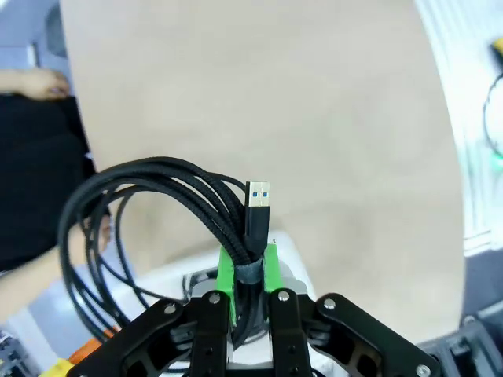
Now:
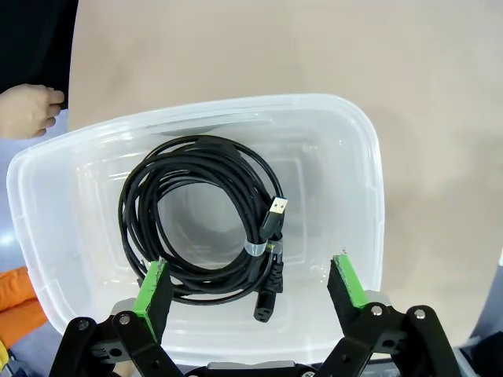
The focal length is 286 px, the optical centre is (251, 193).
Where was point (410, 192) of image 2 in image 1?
[363, 248]
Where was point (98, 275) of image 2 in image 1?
hidden
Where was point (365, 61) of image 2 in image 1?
[304, 172]
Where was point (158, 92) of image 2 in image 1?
[179, 227]
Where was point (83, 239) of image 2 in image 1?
hidden
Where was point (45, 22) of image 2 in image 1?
[75, 176]
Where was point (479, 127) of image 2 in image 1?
[413, 182]
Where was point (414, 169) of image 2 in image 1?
[361, 233]
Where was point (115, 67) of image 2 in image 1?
[145, 214]
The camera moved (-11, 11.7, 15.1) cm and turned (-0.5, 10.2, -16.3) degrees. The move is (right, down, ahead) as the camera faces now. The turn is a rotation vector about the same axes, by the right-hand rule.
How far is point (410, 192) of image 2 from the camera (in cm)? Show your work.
Match in image 1: (363, 248)
Lens distortion: too large to triangulate
Estimated depth ≈ 28.6 cm
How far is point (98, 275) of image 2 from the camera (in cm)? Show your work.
Match in image 1: hidden, so can't triangulate
Estimated depth ≈ 32.3 cm
